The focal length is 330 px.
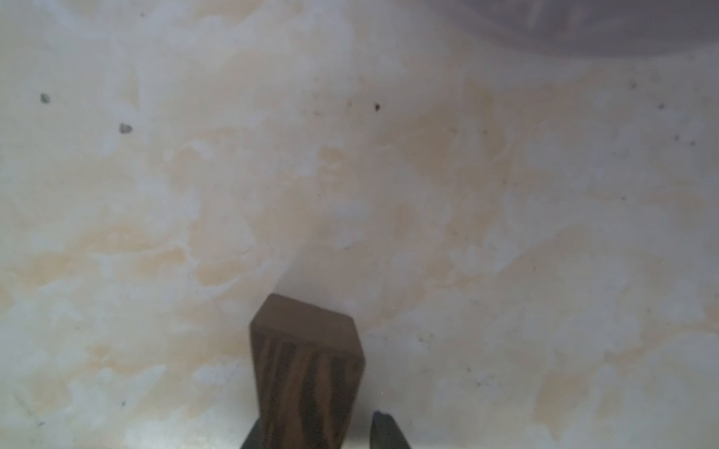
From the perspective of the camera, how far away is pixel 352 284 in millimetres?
97

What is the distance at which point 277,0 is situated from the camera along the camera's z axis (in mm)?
92

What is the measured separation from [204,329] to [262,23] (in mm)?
84

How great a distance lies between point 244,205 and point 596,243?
0.105 meters

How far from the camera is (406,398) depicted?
0.100 metres

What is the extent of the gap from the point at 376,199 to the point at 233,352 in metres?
0.061

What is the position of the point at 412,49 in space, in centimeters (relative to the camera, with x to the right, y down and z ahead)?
(1.4, -4.6, 9.7)

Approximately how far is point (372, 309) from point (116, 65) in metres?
0.099

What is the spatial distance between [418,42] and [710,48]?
83 mm

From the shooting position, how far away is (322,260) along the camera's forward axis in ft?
0.314

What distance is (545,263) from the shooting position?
0.103m

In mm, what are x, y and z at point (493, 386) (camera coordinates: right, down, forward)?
(40, 47, 103)

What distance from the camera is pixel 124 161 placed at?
0.290ft

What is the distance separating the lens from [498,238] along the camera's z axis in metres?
0.101

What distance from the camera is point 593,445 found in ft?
0.351

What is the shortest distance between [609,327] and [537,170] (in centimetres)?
5.0

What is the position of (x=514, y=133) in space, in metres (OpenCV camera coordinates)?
(0.044, -0.024, 0.101)

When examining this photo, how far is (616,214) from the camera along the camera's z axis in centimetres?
10.5
